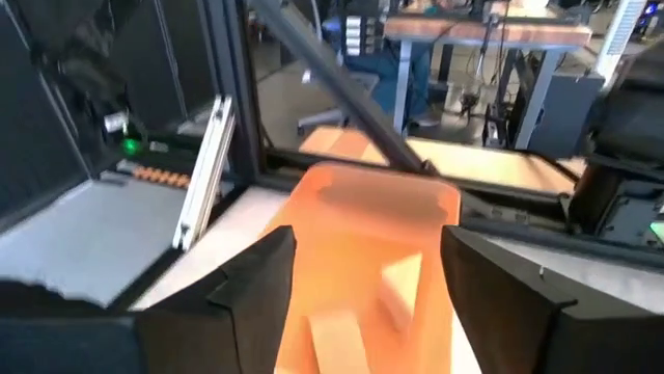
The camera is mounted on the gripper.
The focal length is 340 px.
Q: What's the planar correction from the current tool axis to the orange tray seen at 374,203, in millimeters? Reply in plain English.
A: Move 26mm to the right and 61mm down.
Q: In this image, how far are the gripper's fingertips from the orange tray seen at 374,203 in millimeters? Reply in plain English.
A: Looks like 191mm.
